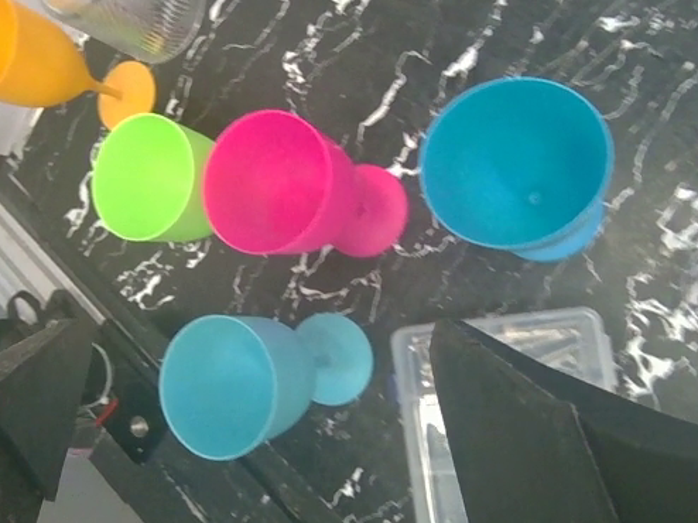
If the image is turned a quarter turn counterclockwise, does the pink cup at (293, 202) end up higher or lower than the green cup at (147, 174)?
higher
Does the pink cup at (293, 202) sit sideways between the green cup at (147, 174) and the image's left edge?
no
